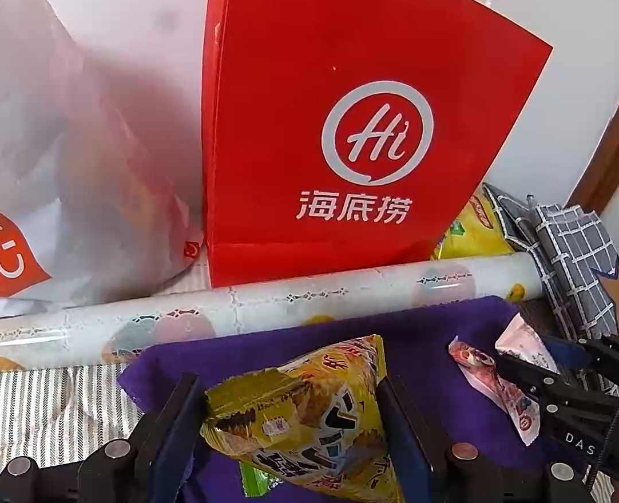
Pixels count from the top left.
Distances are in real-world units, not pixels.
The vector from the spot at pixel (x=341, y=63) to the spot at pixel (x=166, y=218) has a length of 17.8 centimeters.
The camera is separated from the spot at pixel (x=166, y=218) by 26.8 centimeters.
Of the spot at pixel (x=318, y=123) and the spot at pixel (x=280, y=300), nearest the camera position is the spot at pixel (x=318, y=123).
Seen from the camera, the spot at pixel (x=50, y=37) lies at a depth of 12.2 centimeters.
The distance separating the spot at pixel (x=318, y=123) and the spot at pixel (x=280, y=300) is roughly 12.5 centimeters.
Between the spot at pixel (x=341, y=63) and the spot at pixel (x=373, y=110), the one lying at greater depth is the spot at pixel (x=373, y=110).
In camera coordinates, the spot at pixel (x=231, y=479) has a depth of 18.6 centimeters.
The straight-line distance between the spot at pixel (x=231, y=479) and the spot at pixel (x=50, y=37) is 28.5 centimeters.
